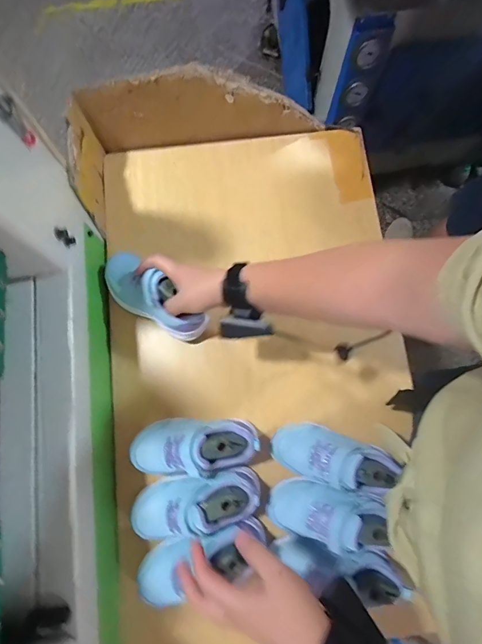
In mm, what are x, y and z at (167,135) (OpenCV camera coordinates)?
(-130, -331, 660)

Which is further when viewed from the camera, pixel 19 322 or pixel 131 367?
pixel 131 367

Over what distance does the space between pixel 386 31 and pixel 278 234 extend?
58.4cm

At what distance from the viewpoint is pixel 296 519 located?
1.685 ft

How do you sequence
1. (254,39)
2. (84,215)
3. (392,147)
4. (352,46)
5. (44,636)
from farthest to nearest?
(254,39), (392,147), (352,46), (84,215), (44,636)

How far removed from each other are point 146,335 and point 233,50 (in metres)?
1.665

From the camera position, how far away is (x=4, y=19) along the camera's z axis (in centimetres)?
179.8

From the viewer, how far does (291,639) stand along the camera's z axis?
334mm

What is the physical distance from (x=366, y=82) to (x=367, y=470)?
93.8 centimetres

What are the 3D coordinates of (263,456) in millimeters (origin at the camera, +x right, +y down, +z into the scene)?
(34, 205, 566)

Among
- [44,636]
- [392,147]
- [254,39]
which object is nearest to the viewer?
[44,636]

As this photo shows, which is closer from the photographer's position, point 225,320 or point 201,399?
point 225,320

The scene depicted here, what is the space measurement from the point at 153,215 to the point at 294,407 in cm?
40.6

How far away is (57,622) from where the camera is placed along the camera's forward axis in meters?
0.414

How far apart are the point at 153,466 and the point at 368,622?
312 mm

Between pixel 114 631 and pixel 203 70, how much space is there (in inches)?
31.81

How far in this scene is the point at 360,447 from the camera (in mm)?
521

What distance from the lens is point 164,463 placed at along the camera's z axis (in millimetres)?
528

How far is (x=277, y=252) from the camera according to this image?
64.2 cm

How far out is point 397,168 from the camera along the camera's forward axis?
1.483 metres

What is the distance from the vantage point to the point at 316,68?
113.6 cm

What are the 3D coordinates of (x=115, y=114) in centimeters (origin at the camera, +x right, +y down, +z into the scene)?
(-20.9, -34.5, 62.1)

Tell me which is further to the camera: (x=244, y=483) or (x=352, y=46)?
(x=352, y=46)
